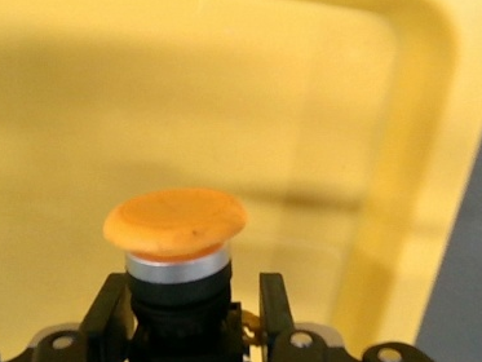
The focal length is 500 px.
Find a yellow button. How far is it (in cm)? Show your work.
Location: (176, 217)
Endpoints: (102, 230), (247, 221)
Size in the image = √((247 − 102)² + (230 − 221)²) = 145 px
True size ≈ 3.9 cm
Distance = focal length × true size ÷ size in the image = 500 × 3.9 ÷ 145 = 13.4 cm
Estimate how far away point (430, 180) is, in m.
0.171
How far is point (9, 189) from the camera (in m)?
0.206
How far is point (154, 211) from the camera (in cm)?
14.1
